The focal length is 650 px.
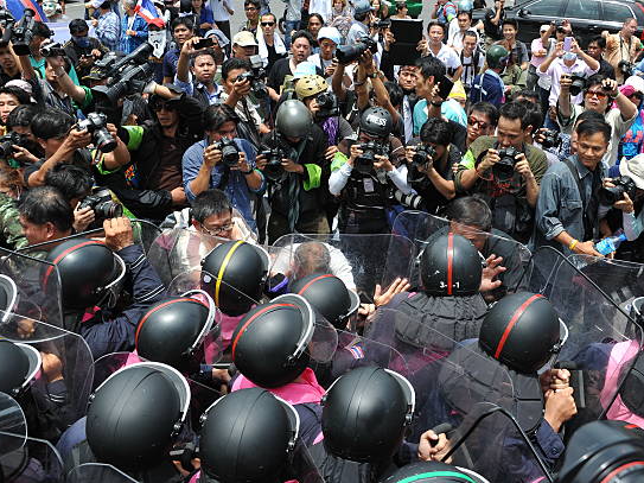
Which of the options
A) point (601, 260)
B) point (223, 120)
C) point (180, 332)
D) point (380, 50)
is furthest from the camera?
point (380, 50)

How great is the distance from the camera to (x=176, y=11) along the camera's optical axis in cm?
1044

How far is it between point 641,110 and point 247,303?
16.3ft

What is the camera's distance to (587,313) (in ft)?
10.9

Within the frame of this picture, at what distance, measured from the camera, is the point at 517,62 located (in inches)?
367

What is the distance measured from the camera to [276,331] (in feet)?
9.09

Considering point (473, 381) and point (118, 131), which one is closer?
point (473, 381)

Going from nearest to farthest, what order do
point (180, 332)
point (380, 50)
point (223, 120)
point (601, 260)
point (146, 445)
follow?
point (146, 445) → point (180, 332) → point (601, 260) → point (223, 120) → point (380, 50)

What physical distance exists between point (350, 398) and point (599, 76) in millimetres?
5082

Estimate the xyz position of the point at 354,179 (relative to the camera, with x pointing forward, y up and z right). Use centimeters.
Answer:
(492, 46, 24)

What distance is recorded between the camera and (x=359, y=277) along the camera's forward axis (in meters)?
4.06

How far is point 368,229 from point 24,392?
293cm

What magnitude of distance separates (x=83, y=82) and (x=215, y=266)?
17.0 feet

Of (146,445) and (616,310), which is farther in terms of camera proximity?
(616,310)

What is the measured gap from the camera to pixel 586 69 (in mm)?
7986

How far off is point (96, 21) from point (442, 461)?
9969 mm

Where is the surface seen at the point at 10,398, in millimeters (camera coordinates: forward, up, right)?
(2277, -540, -1075)

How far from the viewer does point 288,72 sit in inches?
299

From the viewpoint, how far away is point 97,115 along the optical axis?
4.43 meters

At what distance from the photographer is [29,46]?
20.1 feet

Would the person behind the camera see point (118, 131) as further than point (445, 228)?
Yes

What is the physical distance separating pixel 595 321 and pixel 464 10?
27.7 feet

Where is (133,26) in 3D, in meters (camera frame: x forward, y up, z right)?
(9.35, 3.05, -2.68)
